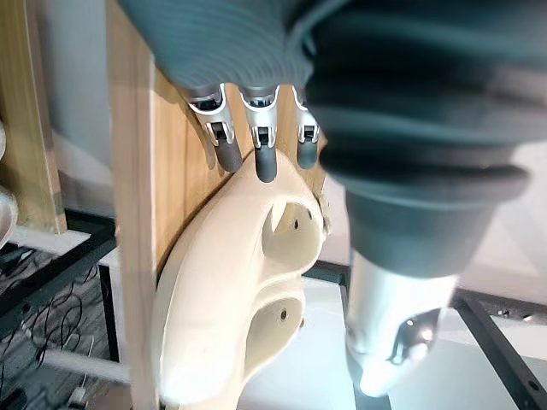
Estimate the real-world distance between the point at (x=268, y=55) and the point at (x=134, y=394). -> The distance is about 0.130m.
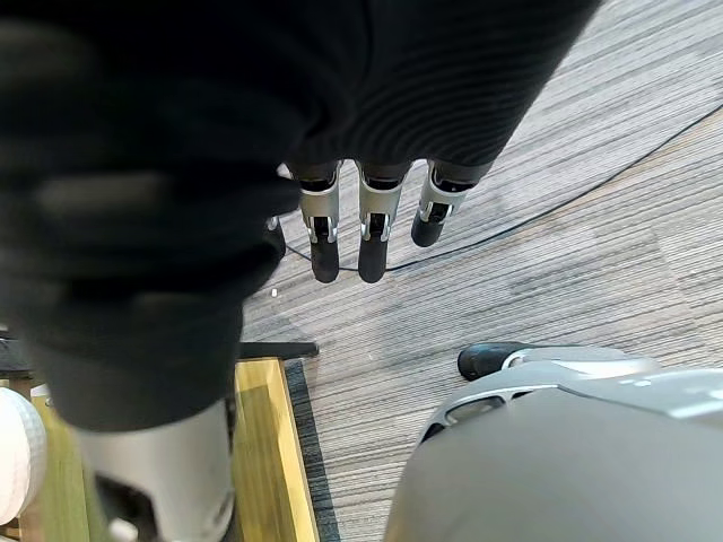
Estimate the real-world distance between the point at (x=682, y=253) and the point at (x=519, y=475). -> The distance is about 0.531m.
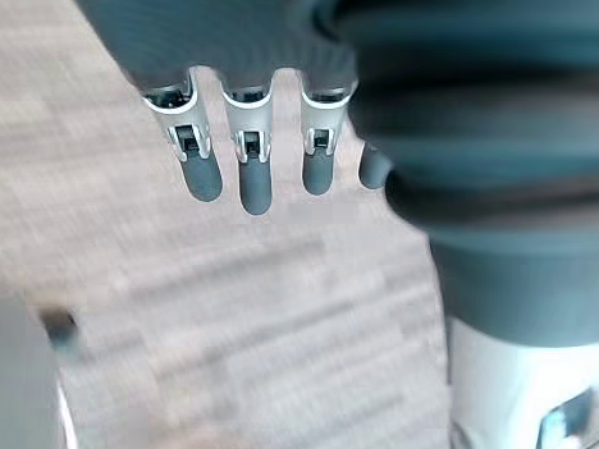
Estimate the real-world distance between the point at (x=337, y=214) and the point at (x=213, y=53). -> The distance is about 0.593m.
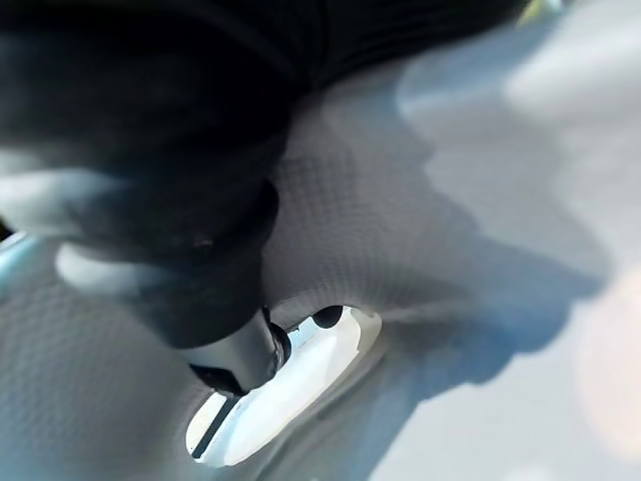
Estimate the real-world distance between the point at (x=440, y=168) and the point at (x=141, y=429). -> The distance is about 0.106m.
